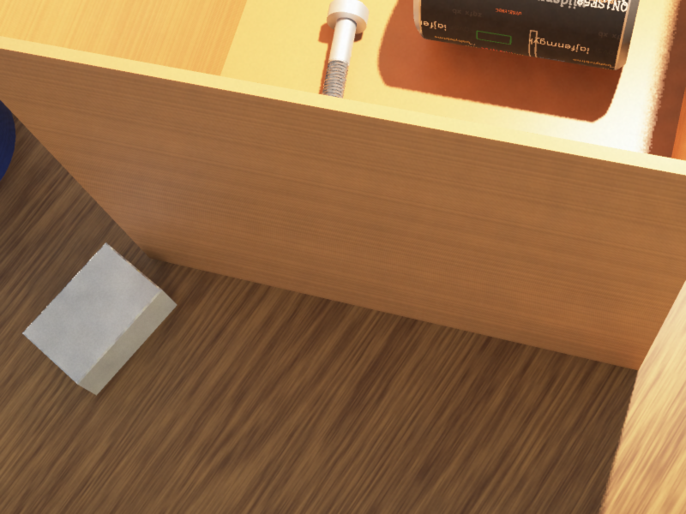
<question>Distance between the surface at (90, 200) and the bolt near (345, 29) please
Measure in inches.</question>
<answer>~6.7 in</answer>
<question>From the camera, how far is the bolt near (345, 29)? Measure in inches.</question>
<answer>~21.9 in</answer>
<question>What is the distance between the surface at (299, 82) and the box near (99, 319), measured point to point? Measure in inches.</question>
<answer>~6.8 in</answer>
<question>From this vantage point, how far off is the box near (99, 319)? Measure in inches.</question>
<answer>~20.1 in</answer>
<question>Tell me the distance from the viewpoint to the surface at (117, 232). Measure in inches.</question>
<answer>~21.9 in</answer>
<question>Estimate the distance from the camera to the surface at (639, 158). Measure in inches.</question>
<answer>~11.5 in</answer>
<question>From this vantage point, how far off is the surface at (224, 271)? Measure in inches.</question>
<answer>~21.0 in</answer>
